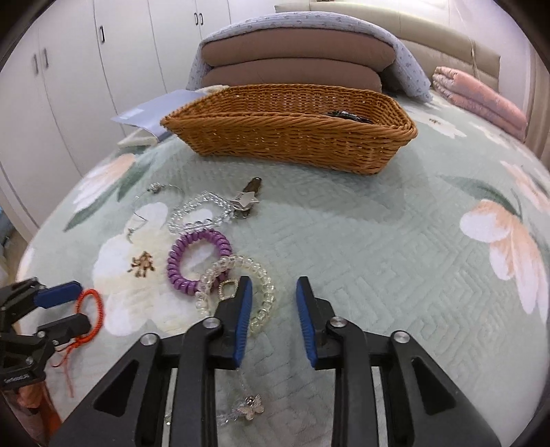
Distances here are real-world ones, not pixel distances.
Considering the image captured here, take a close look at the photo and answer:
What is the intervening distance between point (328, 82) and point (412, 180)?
49.0 cm

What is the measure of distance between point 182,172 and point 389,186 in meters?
0.239

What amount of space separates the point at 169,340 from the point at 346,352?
6.8 centimetres

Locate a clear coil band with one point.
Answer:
(267, 292)

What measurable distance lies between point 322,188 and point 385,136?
0.248 feet

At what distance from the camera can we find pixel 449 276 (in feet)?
0.375

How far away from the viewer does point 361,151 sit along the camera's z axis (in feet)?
0.561

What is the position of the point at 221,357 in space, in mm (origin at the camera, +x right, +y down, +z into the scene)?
(-19, 46, 64)

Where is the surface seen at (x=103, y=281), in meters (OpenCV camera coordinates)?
(-0.151, 0.046, 0.138)

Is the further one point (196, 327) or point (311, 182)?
point (311, 182)

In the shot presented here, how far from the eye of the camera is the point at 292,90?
288 millimetres

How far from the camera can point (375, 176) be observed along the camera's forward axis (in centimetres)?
20.0

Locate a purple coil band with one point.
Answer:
[198,261]

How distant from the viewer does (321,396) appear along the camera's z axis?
8.2 cm

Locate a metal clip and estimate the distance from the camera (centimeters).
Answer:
(246,198), 17.9 centimeters

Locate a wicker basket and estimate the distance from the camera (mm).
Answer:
[289, 127], 170 mm

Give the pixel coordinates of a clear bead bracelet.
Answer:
(199, 211)

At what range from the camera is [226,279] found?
0.137 m

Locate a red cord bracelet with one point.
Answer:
(91, 309)

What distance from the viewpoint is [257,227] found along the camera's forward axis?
0.164m

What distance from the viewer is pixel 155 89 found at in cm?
97.4

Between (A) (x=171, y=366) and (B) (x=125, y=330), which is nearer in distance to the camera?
(A) (x=171, y=366)

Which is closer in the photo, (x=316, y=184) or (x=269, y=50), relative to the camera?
(x=316, y=184)
